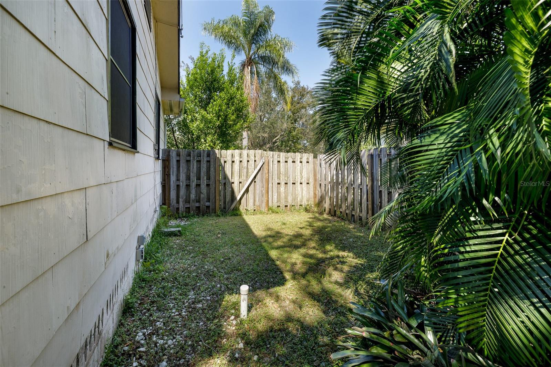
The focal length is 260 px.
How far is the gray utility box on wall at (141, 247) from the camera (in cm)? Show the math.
Edges: (141, 234), (139, 261)
Physical span: about 32.3 cm
Apparent span = sqrt((141 - 139)^2 + (261 - 234)^2) = 27 px
Distance = focal length * physical span / apparent span = 260 * 32.3 / 27 = 311.0 cm
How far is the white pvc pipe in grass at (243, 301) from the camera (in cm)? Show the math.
Edges: (244, 284), (244, 318)
Physical span: about 30.5 cm
Apparent span = 318 - 284 = 34 px
Distance = focal length * physical span / apparent span = 260 * 30.5 / 34 = 233.2 cm
